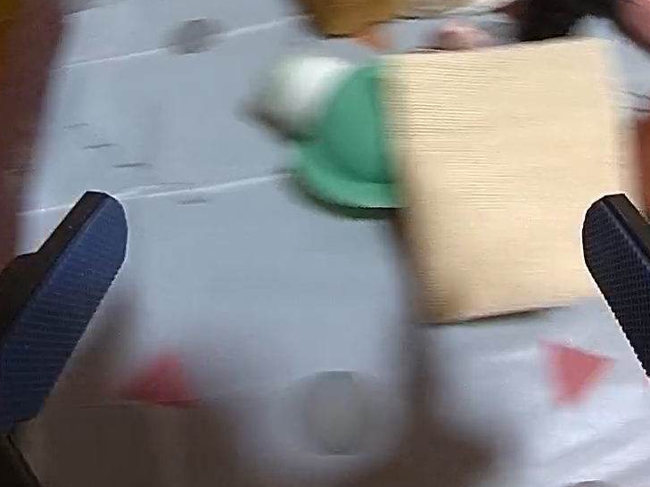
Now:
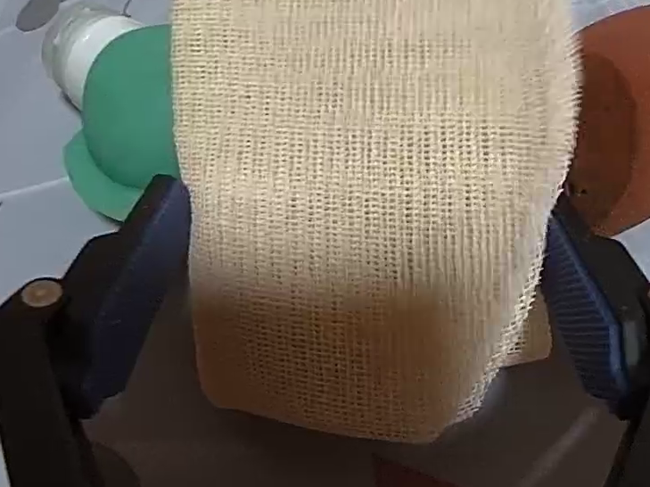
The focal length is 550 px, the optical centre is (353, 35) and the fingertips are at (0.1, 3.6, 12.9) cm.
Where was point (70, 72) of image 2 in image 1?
[303, 99]
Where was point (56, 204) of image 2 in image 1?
[267, 196]
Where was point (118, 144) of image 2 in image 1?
[358, 152]
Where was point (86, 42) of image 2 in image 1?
[321, 77]
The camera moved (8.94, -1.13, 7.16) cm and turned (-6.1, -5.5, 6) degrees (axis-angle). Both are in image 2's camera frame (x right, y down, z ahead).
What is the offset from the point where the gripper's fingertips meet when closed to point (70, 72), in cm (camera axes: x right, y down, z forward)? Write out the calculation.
Match in image 1: (303, 99)
Lens distortion: too large to triangulate
Estimated depth ≈ 15.9 cm
Right of the camera ≈ -9.0 cm
Down from the camera ≈ 1.2 cm
Offset = (right, down, depth) − fingertips = (-9.0, 1.2, 15.9) − (0.1, 3.6, 12.9) = (-9.1, -2.4, 3.0) cm
Between the fingers? no
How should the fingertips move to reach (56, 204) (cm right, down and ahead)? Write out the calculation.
Match in image 1: (267, 196)
Lens distortion: too large to triangulate
Estimated depth ≈ 15.8 cm
Right of the camera ≈ -9.9 cm
Down from the camera ≈ 5.7 cm
Offset = (right, down, depth) − fingertips = (-9.9, 5.7, 15.8) − (0.1, 3.6, 12.9) = (-10.0, 2.1, 2.9) cm
Between the fingers? no
